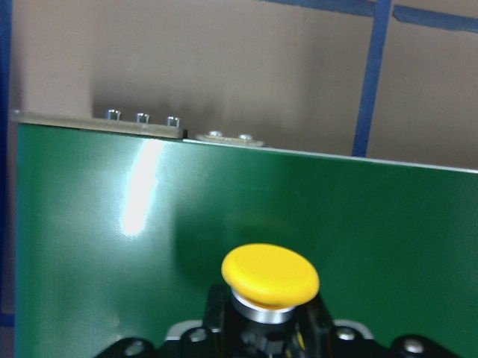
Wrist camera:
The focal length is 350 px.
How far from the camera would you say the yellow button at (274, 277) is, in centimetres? The yellow button at (274, 277) sits about 13 cm away.
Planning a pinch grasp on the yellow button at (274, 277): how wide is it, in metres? That'd be about 0.04 m.
